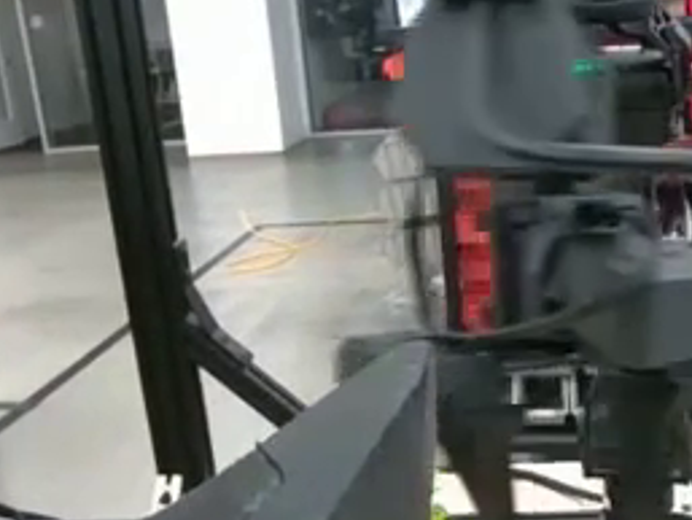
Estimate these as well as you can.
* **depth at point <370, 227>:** 186.7 inches.
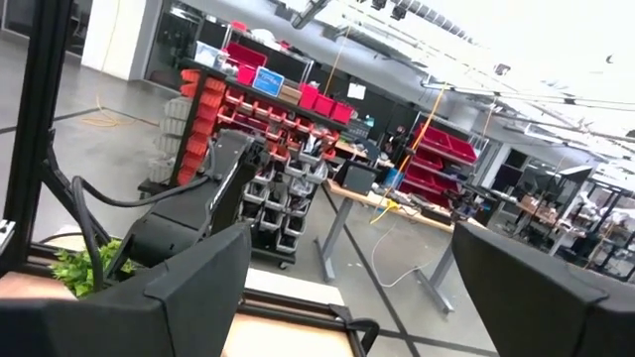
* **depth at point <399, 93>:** 211.6 inches.
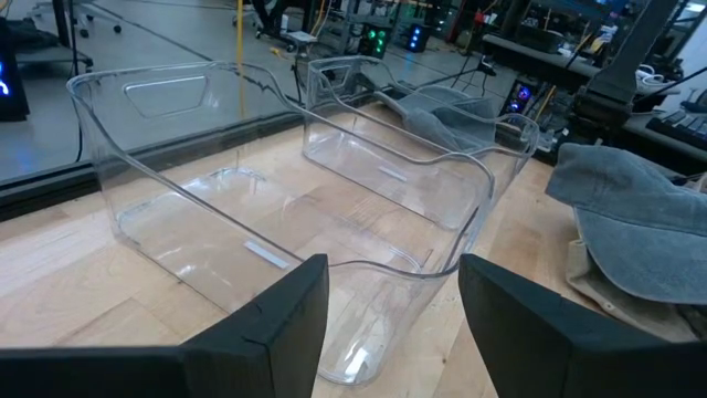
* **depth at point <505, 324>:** 3.1 inches.
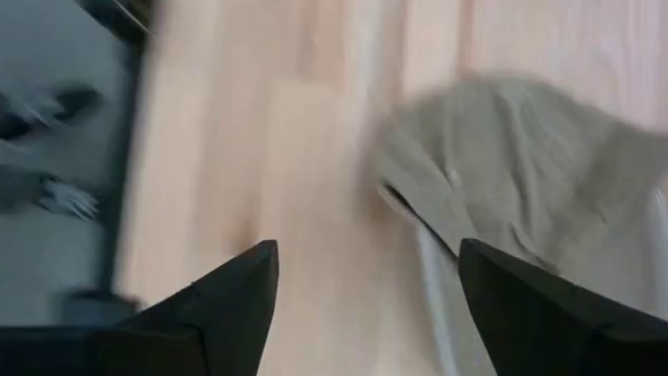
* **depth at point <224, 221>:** 10.2 inches.
